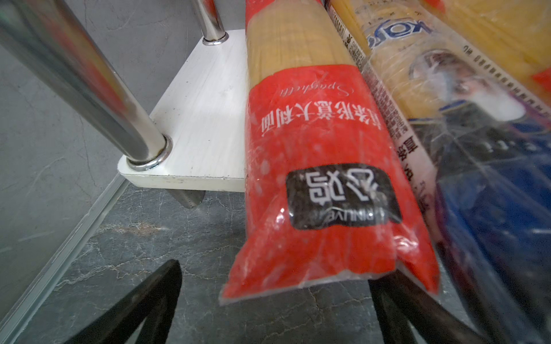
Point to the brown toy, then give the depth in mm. I can't see the brown toy here.
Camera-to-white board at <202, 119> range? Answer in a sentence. The estimated depth of the white board at <202, 119> from the camera is 148mm.
